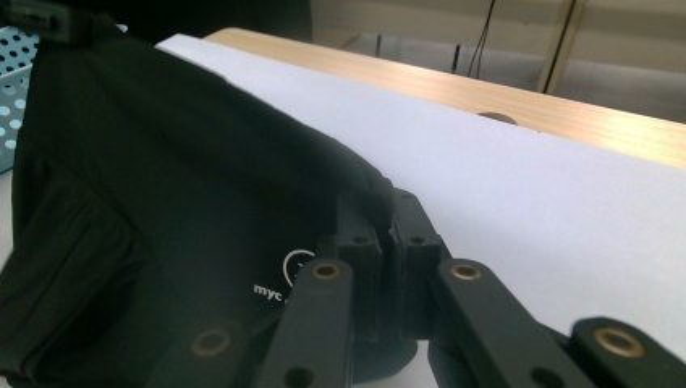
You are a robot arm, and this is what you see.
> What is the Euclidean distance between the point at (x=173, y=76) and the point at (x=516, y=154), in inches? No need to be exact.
10 in
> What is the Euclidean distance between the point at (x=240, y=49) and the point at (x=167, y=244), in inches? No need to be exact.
19 in
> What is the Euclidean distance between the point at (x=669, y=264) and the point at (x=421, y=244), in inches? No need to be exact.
9 in
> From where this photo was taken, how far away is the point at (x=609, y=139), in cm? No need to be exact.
33 cm
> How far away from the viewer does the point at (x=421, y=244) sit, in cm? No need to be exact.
8 cm
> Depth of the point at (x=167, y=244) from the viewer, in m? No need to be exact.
0.18 m
